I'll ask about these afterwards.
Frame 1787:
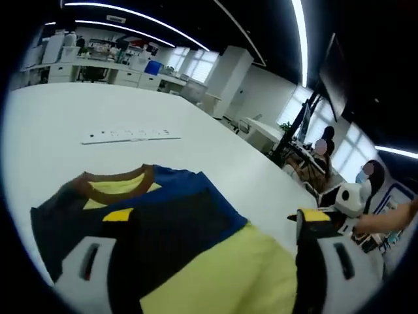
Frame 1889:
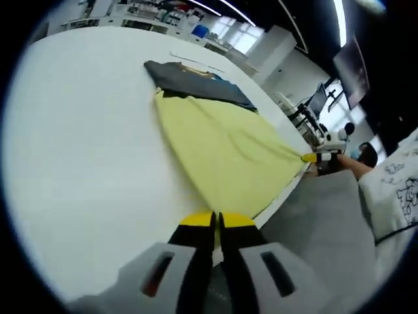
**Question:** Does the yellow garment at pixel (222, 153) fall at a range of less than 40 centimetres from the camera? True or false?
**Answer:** true

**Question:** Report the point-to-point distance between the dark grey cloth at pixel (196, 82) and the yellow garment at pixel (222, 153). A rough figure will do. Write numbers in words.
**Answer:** twenty-three centimetres

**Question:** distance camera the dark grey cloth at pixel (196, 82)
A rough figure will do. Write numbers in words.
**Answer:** thirty-three centimetres

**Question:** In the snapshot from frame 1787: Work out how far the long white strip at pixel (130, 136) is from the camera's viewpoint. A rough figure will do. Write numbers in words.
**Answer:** thirty centimetres

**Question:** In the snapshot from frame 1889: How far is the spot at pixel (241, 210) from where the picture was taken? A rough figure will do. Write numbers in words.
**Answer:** seventeen centimetres

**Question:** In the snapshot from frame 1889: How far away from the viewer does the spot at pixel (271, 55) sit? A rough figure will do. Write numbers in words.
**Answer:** three hundred thirty-one centimetres

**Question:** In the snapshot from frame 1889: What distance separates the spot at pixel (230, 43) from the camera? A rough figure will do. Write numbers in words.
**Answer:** four hundred sixty centimetres

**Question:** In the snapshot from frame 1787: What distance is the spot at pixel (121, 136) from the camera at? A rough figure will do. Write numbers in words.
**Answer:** twenty-eight centimetres

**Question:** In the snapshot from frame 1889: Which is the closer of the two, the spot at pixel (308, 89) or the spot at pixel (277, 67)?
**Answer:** the spot at pixel (308, 89)

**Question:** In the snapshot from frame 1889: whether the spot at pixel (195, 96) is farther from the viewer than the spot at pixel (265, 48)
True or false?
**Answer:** false

